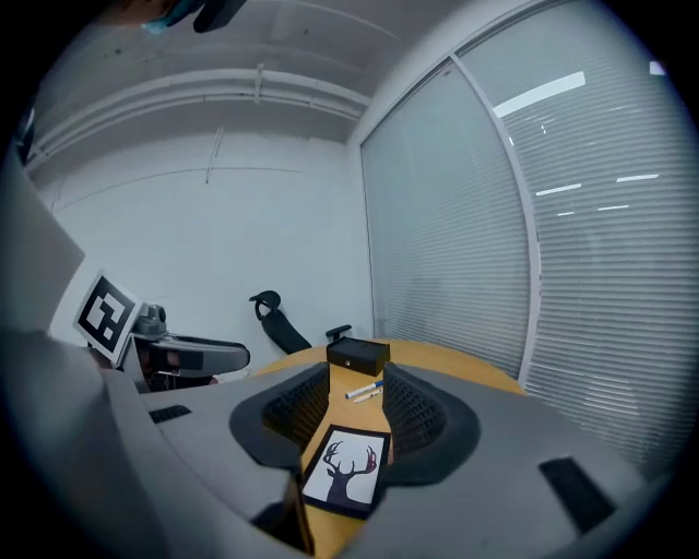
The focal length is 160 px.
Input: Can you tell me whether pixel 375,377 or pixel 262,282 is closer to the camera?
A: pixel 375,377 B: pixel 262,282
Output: A: pixel 375,377
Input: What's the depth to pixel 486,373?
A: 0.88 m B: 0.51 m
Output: B: 0.51 m
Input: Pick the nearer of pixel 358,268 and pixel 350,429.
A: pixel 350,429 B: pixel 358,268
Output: A: pixel 350,429
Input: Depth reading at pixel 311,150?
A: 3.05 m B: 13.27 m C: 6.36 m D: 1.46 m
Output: D: 1.46 m
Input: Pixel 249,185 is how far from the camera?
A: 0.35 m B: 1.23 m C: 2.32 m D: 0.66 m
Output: B: 1.23 m
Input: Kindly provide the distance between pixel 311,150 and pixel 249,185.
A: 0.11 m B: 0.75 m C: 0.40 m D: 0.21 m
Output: B: 0.75 m
